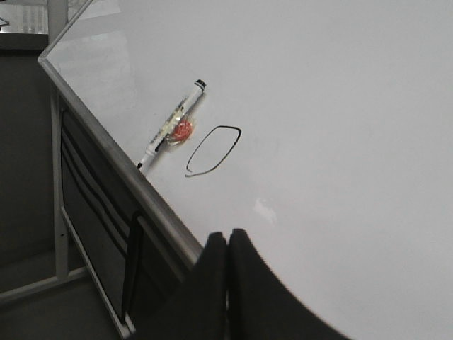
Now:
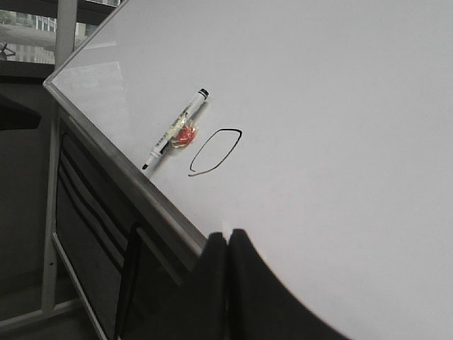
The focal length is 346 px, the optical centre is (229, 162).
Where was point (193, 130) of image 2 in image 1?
[190, 125]
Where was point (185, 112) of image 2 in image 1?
[181, 107]
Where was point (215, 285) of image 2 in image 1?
on the gripper
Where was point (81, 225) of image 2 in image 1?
[85, 205]
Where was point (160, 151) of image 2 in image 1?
[155, 149]
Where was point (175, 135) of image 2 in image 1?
[170, 132]
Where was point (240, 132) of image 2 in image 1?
[239, 130]
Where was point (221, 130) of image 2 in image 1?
[219, 127]
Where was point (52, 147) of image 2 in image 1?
[53, 124]
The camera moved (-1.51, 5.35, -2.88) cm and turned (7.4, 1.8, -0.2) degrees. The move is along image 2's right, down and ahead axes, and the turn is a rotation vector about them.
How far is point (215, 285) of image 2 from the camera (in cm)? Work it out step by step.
In image 1: it moves with the camera, so can't triangulate
Depth by eye: about 8.0 cm
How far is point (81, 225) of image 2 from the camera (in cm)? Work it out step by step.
In image 1: (85, 205)
Lens distortion: small
Corrected for the turn = (85, 205) rotated by (-7.4, -1.8, 0.2) degrees = (68, 252)
Parallax in y = 252 - 225 = 27 px
Pixels from centre = 252 - 162 = 90 px
Depth = (focal length * move down - pixels from centre * move ahead) / parallax = (346 * 5.35 - 90 * (-2.88)) / 27 = (1851.1 - (-259.2)) / 27 = 2110.3 / 27 = 78.2 cm
